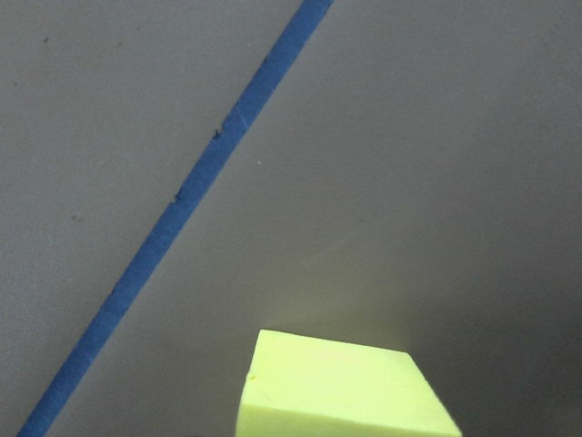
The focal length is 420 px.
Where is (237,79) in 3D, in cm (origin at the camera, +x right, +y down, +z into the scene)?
(-2.1, -5.6, 16.9)

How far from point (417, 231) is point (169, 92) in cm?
11.5

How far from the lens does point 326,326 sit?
6.90 inches

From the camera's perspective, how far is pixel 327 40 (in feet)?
0.550

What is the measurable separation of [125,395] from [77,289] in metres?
0.049

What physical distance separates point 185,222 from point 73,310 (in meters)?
0.060

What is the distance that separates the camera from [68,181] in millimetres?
173

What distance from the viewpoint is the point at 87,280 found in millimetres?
175

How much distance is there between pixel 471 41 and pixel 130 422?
0.210 m

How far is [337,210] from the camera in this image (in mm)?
172

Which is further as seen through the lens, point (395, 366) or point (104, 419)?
point (104, 419)

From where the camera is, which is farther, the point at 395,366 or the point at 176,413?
the point at 176,413

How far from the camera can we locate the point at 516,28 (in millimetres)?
166

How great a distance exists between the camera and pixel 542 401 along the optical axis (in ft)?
0.576

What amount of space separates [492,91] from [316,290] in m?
0.106

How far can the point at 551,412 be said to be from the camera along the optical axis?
0.176m

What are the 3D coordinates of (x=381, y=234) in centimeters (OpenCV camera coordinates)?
(3.7, 0.5, 17.2)

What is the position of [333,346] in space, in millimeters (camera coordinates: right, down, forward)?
(17, 50, 168)

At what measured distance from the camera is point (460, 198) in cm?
17.1

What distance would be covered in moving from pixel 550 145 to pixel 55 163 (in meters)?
0.200
